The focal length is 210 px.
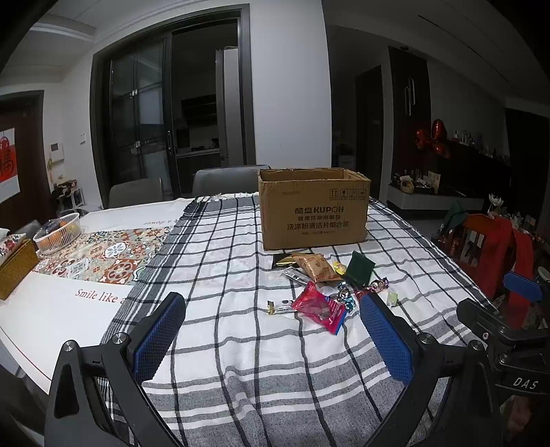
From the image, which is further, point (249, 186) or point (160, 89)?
point (160, 89)

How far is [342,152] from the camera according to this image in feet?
11.478

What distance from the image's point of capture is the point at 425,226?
6.899ft

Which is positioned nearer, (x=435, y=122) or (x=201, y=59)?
(x=435, y=122)

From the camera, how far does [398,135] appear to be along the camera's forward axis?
6.953 ft

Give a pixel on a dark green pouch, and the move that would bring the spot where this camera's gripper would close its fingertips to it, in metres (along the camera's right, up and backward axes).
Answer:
(359,268), offset (0.158, -0.028, -0.228)

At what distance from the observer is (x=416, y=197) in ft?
6.805

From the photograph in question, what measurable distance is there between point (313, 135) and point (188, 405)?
1665 mm

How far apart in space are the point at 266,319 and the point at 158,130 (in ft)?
5.992

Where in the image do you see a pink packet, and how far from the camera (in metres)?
(319, 307), 0.273 metres

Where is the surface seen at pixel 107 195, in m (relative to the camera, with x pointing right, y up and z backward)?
(-1.636, 0.385, -1.608)

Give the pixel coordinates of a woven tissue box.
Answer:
[15, 264]

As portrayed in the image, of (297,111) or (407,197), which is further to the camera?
(407,197)

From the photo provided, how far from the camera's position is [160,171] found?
1633 millimetres

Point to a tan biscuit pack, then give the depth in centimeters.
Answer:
[314,266], 33.6 centimeters

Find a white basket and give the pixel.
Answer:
(58, 233)

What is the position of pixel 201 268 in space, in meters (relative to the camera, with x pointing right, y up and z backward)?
(-0.144, -0.070, -0.407)

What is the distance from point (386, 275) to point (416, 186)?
2359 mm

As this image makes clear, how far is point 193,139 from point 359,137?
2.987 m

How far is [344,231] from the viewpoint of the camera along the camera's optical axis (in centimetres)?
44.6

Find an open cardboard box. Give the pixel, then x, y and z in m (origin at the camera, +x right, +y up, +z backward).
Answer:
(312, 209), at (0.082, 0.048, -0.418)

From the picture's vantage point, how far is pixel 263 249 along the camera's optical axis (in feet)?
1.505

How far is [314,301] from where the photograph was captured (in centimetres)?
27.5
